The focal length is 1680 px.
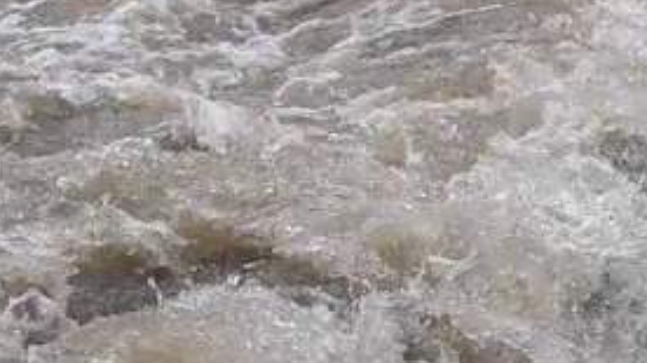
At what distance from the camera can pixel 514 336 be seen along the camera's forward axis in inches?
162

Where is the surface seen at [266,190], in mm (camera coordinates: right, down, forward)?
(-172, 28, 5037)

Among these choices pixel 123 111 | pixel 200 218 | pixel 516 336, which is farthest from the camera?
pixel 123 111

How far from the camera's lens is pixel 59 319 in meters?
4.32

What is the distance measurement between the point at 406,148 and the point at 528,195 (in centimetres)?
57

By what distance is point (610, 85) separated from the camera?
571 centimetres

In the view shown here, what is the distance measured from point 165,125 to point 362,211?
1.17 metres

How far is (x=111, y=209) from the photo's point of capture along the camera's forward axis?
16.3 feet

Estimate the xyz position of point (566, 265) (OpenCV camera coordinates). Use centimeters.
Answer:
(65, 23, 448)

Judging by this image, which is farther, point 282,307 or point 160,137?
point 160,137

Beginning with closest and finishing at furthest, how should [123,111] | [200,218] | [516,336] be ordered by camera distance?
[516,336] < [200,218] < [123,111]

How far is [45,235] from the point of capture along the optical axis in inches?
189

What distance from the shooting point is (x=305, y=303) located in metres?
4.34

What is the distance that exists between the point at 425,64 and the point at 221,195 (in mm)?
1414

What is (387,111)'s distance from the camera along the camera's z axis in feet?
18.7

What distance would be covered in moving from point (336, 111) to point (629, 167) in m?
1.12

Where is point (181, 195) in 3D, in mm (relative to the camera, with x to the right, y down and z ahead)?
(-423, 42, 5036)

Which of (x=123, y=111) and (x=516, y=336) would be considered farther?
(x=123, y=111)

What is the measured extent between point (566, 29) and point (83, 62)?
1835mm

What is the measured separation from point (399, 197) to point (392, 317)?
0.73 meters

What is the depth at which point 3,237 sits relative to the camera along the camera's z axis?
15.8ft

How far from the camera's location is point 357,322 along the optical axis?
13.8 feet

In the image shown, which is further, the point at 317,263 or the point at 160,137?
the point at 160,137
